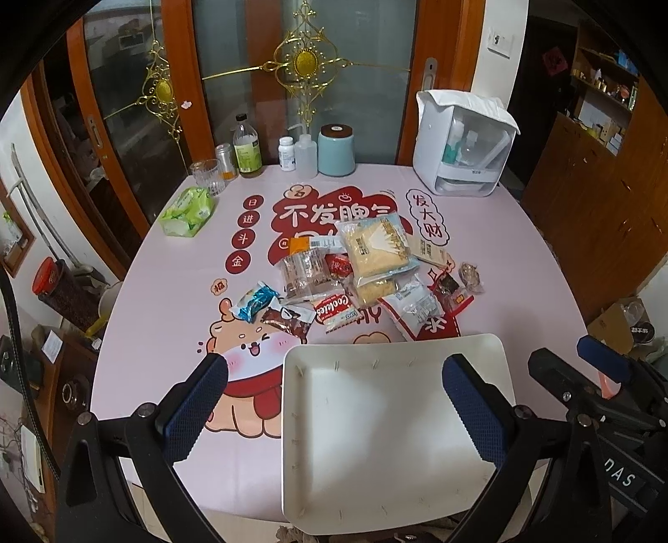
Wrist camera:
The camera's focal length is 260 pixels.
- Given the blue wrapper @ (256, 300) and the spot at (379, 109), return the one farther from the camera.
- the spot at (379, 109)
- The spot at (344, 363) is how far from the camera? [cm] Roughly is fine.
- 36 centimeters
- In this picture, how far from the camera is the snacks @ (359, 272)? [cm] Roughly is fine.
- 43 centimeters
- How do the table @ (522, 259) and the spot at (272, 299) compare, which is closer to the camera?
- the spot at (272, 299)
